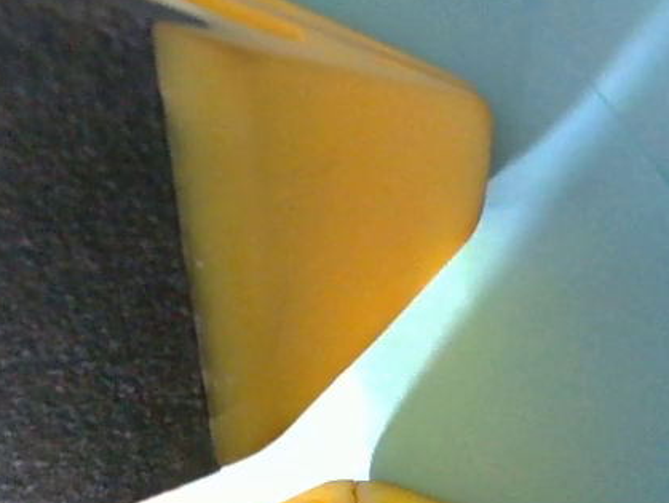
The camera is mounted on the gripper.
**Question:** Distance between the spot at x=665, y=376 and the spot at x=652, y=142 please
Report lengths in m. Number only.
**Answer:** 0.024

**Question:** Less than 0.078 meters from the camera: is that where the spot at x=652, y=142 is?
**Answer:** Yes

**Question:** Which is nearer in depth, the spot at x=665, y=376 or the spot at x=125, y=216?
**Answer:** spot at x=125, y=216

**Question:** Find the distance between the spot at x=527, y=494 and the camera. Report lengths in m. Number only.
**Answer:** 0.076

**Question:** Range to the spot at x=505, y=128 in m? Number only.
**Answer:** 0.071

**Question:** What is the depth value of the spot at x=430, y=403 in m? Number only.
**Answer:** 0.083

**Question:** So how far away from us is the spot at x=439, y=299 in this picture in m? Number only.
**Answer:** 0.080

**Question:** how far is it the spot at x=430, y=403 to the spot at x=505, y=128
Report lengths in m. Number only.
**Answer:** 0.037

